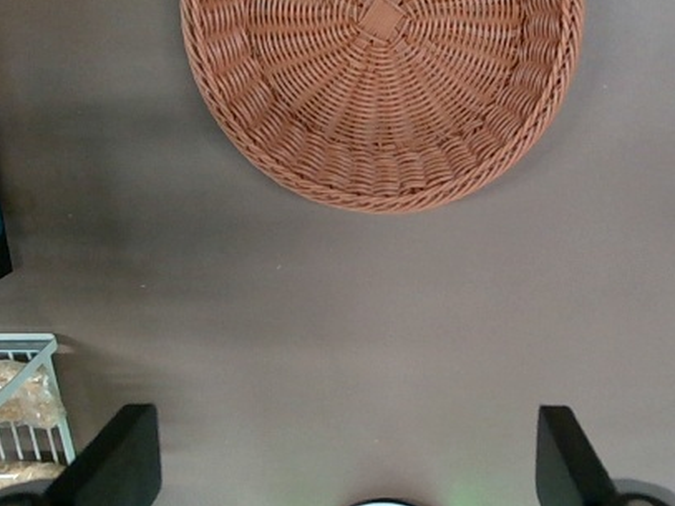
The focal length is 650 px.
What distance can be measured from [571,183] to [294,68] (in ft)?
0.83

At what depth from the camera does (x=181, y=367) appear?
67.4cm

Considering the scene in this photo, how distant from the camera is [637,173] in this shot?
526 mm

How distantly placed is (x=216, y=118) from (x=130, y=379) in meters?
0.32

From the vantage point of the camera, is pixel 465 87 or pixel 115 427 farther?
pixel 465 87

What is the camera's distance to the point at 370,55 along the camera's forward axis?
508mm

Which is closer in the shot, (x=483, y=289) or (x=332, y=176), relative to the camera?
(x=332, y=176)

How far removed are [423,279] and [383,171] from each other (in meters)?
0.12

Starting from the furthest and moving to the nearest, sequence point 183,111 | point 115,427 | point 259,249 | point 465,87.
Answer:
point 259,249, point 183,111, point 465,87, point 115,427

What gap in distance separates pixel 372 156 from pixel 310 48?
0.329 ft

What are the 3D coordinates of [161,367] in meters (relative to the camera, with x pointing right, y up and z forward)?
(-0.175, -0.114, 0.677)

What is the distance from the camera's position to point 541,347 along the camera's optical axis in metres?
0.61

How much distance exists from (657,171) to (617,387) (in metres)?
0.22

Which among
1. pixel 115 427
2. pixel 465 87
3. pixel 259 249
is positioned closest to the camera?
pixel 115 427

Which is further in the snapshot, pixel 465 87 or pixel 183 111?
pixel 183 111

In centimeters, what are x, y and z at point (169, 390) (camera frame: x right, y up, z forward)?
(-16.9, -14.0, 68.8)

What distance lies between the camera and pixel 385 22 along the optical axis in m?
0.50

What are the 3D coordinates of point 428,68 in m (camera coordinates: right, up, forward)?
(0.073, 0.148, 0.504)

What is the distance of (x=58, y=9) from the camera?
0.54 m

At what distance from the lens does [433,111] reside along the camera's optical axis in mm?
517

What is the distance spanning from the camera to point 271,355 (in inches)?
25.74

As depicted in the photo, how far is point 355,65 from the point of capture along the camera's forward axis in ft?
1.69

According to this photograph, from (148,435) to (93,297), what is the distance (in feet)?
1.77
